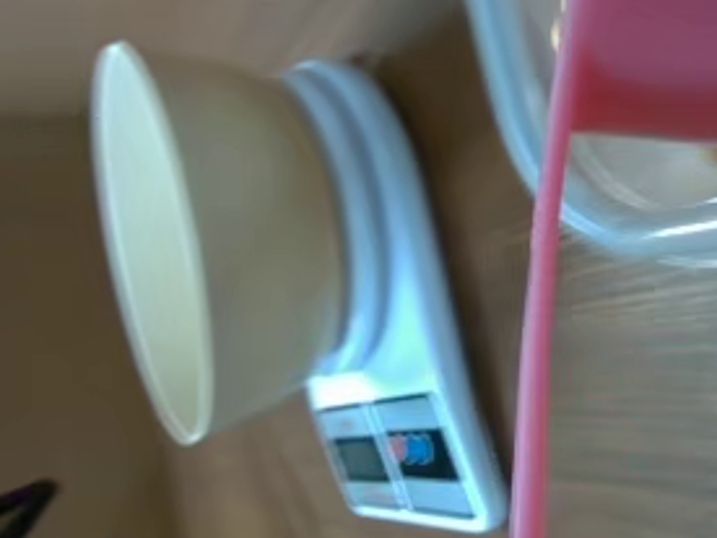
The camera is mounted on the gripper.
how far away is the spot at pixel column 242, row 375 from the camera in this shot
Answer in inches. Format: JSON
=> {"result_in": 12.8}
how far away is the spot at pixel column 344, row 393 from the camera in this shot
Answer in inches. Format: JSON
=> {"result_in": 16.7}
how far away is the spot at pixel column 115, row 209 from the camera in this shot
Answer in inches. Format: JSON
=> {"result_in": 17.5}
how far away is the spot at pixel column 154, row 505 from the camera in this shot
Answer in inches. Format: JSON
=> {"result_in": 44.5}
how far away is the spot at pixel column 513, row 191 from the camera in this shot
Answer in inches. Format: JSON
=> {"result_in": 11.9}
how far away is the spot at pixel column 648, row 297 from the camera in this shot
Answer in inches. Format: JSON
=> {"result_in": 9.6}
